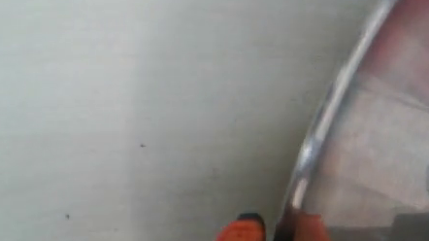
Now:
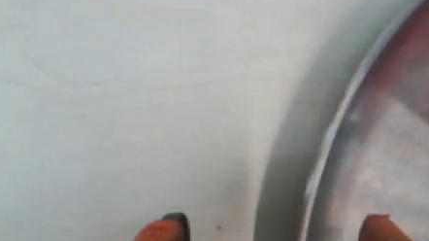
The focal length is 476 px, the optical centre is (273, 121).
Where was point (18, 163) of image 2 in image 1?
out of view
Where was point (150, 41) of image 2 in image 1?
out of view
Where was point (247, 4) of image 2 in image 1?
out of view
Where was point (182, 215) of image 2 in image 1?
on the gripper
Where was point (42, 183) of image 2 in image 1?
out of view
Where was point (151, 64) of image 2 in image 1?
out of view
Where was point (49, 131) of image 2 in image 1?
out of view
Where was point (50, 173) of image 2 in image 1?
out of view
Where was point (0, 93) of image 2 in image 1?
out of view
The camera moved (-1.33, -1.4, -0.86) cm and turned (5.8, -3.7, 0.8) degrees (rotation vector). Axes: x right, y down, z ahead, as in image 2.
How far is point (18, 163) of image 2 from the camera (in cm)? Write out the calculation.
Match in image 1: out of view, so can't triangulate
Estimated depth ~ 13.4 cm
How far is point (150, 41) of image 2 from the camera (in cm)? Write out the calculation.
Match in image 1: out of view, so can't triangulate
Estimated depth ~ 14.4 cm
